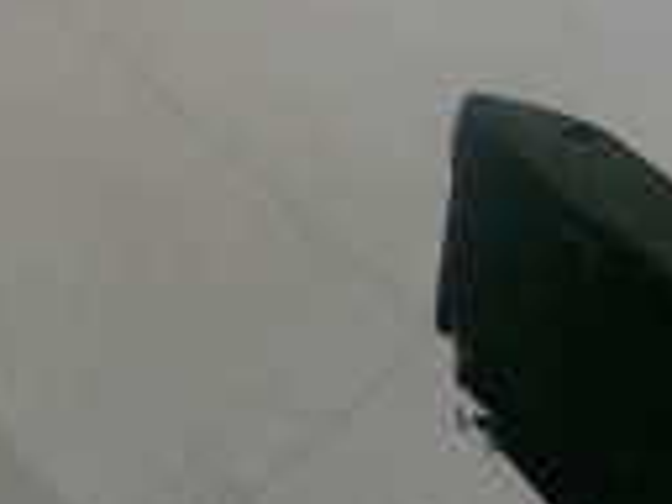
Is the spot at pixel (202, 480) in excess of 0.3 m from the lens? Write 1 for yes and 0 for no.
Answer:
0
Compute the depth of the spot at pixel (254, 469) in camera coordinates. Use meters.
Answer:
Maybe 0.167 m.
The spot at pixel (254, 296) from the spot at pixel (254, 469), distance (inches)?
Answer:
I'd say 1.2 in.
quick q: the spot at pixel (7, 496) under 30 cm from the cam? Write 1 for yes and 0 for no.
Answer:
1
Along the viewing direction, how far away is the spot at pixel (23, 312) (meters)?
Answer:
The depth is 0.171 m.
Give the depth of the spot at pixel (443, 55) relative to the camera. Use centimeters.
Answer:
23.3 cm.
